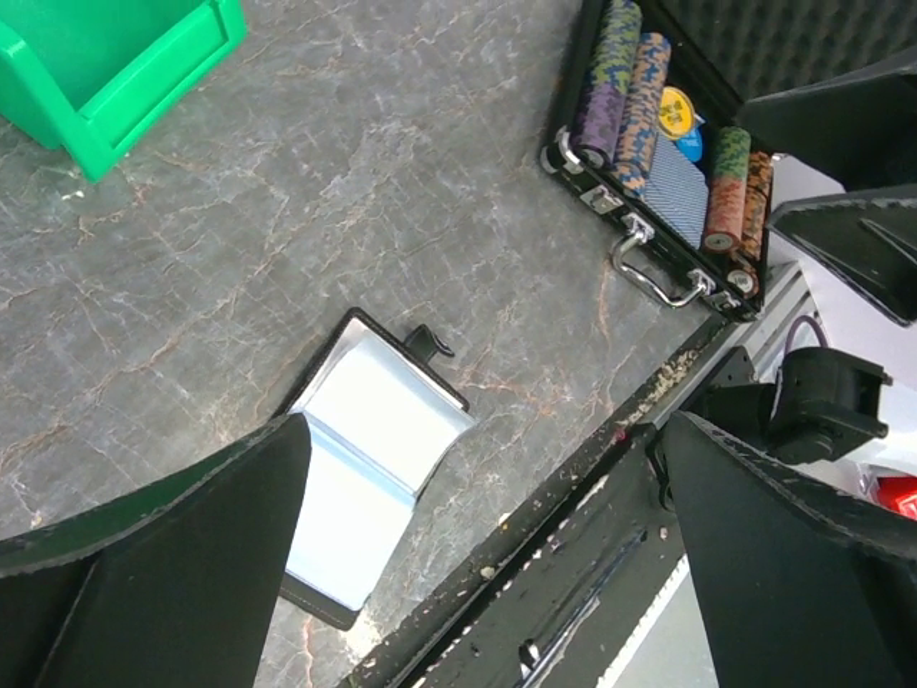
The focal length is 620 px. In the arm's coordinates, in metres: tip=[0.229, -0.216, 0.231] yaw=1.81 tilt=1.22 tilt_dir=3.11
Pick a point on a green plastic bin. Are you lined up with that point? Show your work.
Green plastic bin: at (80, 65)
Where the gripper would land if lowered straight down: (230, 465)
Offset right in the picture ≈ -0.094 m
Offset up in the picture ≈ 0.190 m
Picture right, in the arm's axes = (cos(yaw), sin(yaw)) = (cos(1.81), sin(1.81)) = (-0.237, 0.972)
Picture up, in the arm's axes = (-sin(yaw), cos(yaw)) = (-0.972, -0.237)
Move = offset right · picture right + offset up · picture up = -0.094 · (-0.237, 0.972) + 0.190 · (-0.972, -0.237) = (-0.162, -0.136) m
New position = tip + move = (0.229, -0.216) + (-0.162, -0.136) = (0.067, -0.352) m
Distance to move = √((-0.162)² + (-0.136)²) = 0.212 m
Lined up (within 0.02 m)? 0.212 ≥ 0.02, so no
